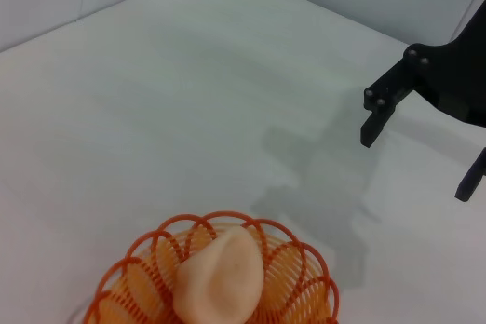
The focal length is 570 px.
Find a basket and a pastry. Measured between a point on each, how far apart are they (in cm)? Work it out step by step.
Basket: at (298, 287), depth ≈ 36.8 cm
Pastry: at (219, 276), depth ≈ 32.8 cm
Difference across the image ≈ 5.4 cm
Depth difference = 36.8 - 32.8 = 4.0 cm
Distance = √(difference across the image² + depth difference²) = √(5.4² + 4.0²) = 6.7 cm
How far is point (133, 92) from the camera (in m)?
0.556
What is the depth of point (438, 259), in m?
0.486
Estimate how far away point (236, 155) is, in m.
0.520
